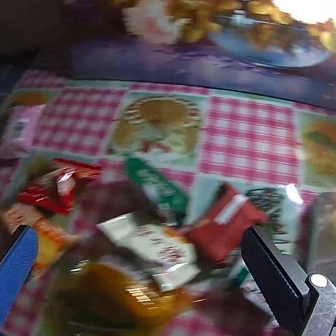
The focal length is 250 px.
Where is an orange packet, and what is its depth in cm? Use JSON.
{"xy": [127, 297], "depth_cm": 18.3}
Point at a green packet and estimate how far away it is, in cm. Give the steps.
Location: (159, 183)
Opposite edges: (126, 157), (185, 216)
Size in the image = √((185 - 126)² + (216 - 157)²) = 83 px
True size ≈ 8.4 cm
Distance = focal length · true size / size in the image = 250 · 8.4 / 83 = 25.3 cm
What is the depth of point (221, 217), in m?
0.221
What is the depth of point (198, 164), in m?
0.282
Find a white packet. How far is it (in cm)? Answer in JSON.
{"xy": [159, 248], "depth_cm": 20.5}
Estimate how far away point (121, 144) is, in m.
0.320
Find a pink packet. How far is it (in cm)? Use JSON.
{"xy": [21, 130], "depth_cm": 33.1}
